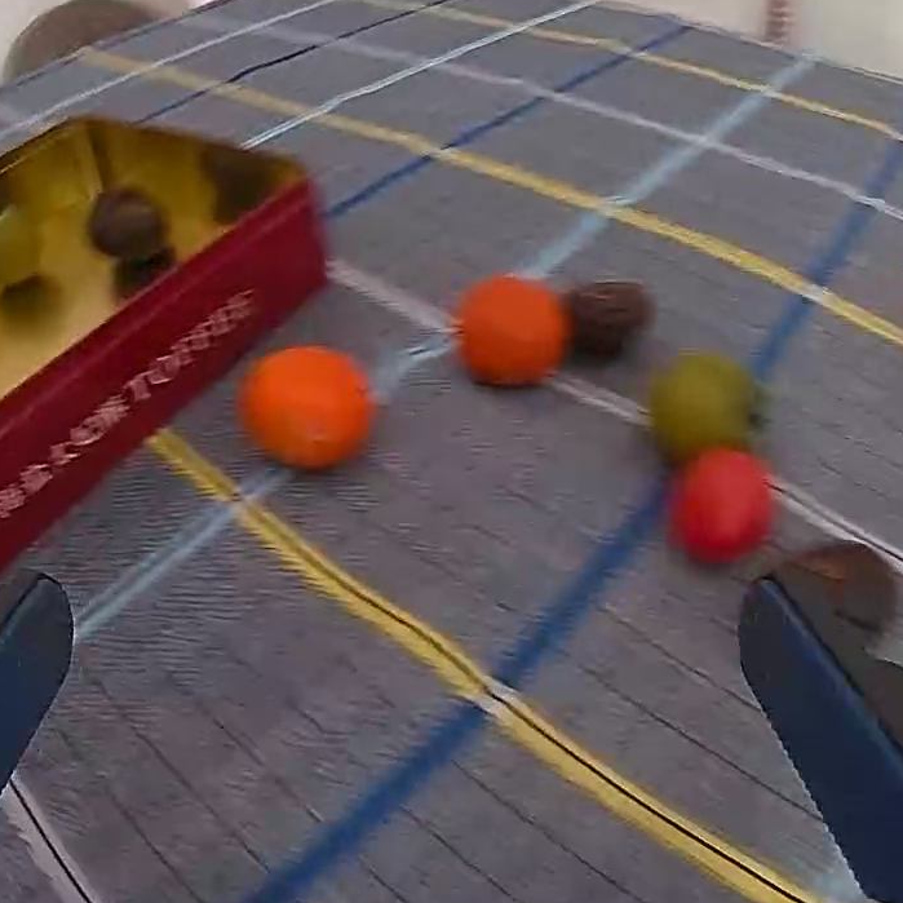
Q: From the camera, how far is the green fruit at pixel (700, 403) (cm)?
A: around 22.1 centimetres
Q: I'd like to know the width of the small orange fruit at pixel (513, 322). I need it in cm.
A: around 3.7 centimetres
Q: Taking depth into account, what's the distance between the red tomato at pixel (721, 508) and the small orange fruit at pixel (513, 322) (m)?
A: around 0.094 metres
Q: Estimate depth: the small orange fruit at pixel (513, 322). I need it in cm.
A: around 25.9 centimetres
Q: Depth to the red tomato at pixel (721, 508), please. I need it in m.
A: around 0.197 metres
